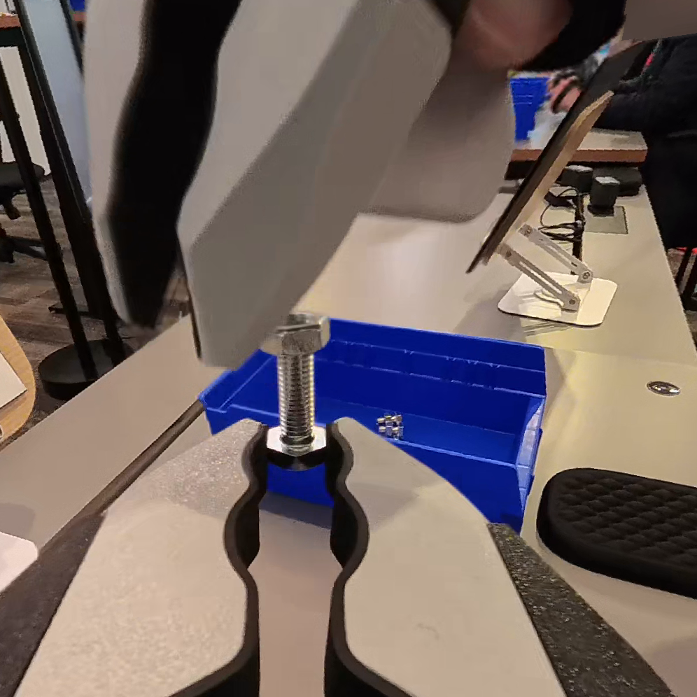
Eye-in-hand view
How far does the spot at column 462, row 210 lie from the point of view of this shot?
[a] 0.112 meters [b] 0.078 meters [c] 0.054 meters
a
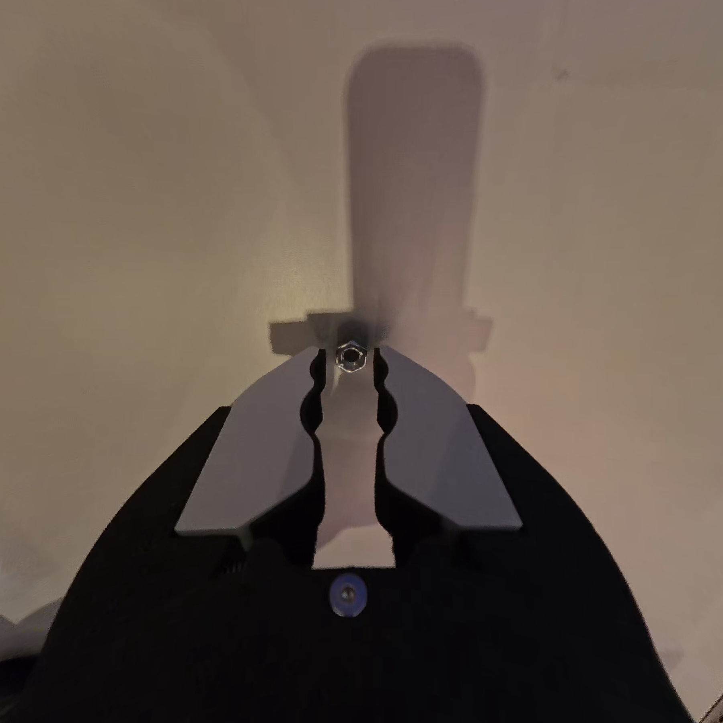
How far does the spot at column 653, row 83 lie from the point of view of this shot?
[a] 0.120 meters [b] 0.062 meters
a
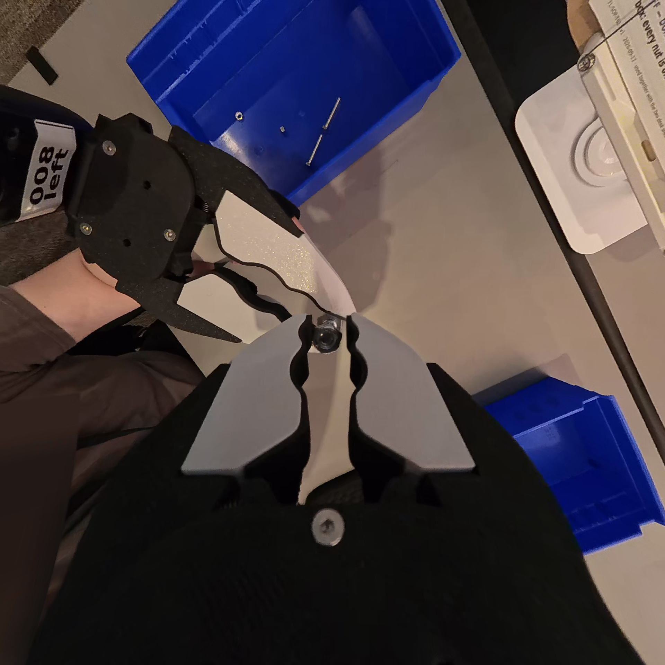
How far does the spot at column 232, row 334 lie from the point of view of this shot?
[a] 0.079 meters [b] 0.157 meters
b
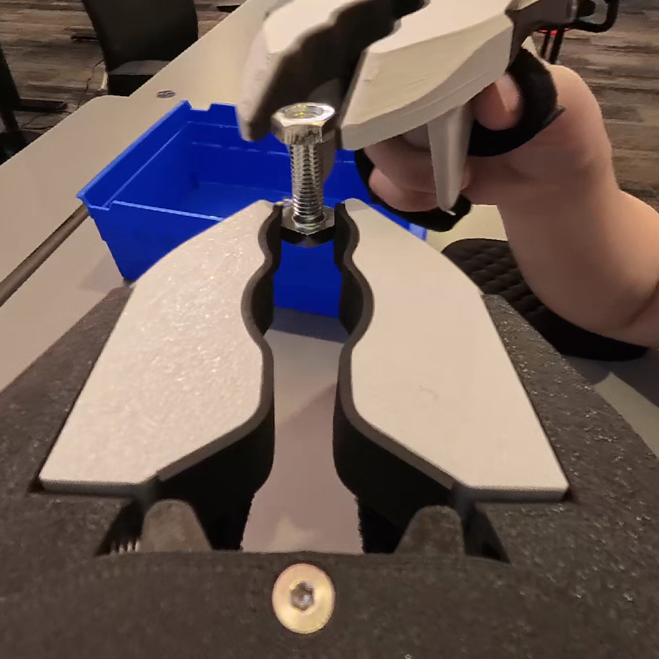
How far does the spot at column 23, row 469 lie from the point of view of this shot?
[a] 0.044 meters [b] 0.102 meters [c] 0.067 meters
c
